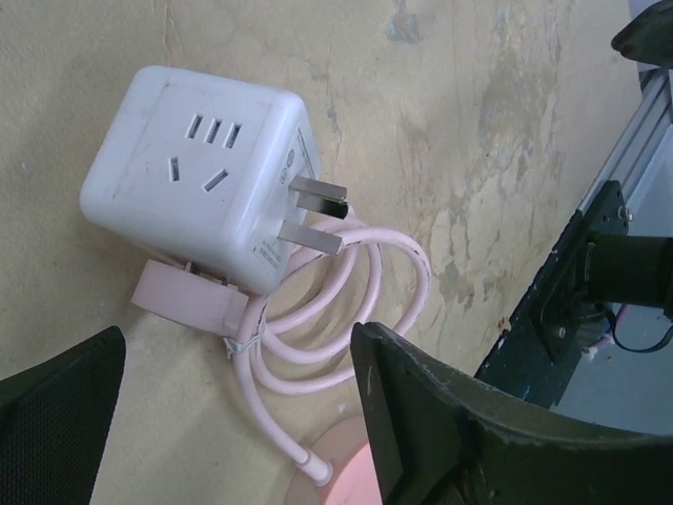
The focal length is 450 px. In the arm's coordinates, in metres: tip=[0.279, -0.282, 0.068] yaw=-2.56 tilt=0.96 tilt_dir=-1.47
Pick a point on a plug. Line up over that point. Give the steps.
Plug: at (202, 184)
Where the gripper would land: (176, 308)
Gap right in the picture ≈ -0.020 m, after correcting for the viewing angle (in raw pixels, the point is right of the landing spot)
Gap up in the picture ≈ 0.044 m
Picture right, in the arm's axes = (cos(yaw), sin(yaw)) = (cos(-2.56), sin(-2.56)) = (-0.836, -0.549)
Picture up, in the arm's axes = (-sin(yaw), cos(yaw)) = (0.549, -0.836)
Move = gap right · picture right + gap up · picture up = -0.020 · (-0.836, -0.549) + 0.044 · (0.549, -0.836) = (0.041, -0.026) m
New position = tip + move = (0.279, -0.282) + (0.041, -0.026) = (0.320, -0.308) m
Distance to move = √(0.041² + (-0.026)²) = 0.049 m
Lined up before the move (within 0.02 m)? 0.049 ≥ 0.02, so no
